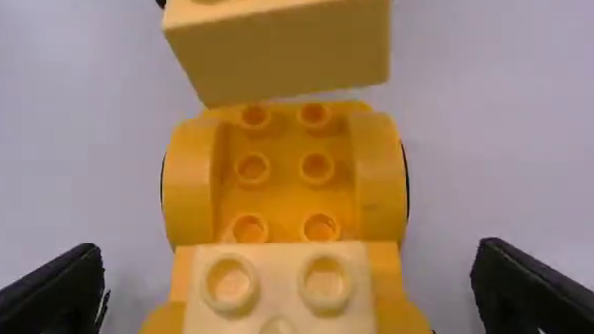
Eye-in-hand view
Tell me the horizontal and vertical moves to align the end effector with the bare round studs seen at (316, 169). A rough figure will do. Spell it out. Right: one centimetre, up: two centimetres.
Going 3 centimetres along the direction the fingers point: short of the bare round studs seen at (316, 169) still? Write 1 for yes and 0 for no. 0
